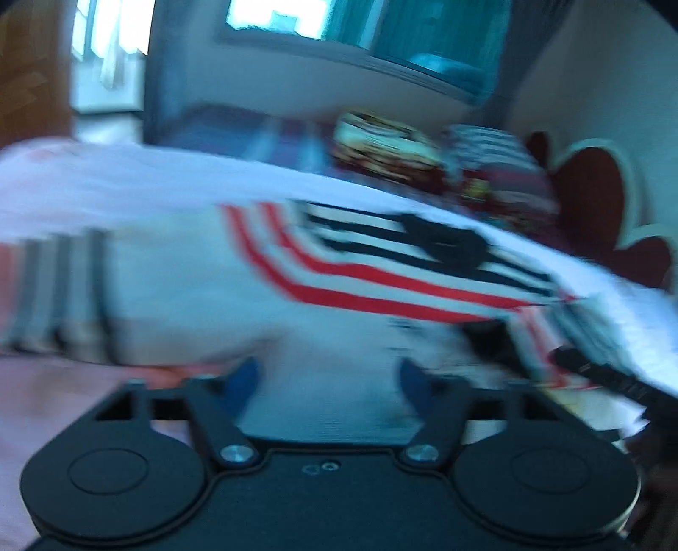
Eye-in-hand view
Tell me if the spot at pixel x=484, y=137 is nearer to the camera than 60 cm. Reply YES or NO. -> NO.
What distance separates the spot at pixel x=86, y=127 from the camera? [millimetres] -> ~2054 mm.
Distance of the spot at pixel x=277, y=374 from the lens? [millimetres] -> ~196 mm.
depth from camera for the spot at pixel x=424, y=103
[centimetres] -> ~151.9 cm.
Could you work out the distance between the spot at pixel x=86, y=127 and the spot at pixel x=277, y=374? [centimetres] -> ~340.2 cm.
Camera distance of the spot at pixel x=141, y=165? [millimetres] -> ~342 mm.
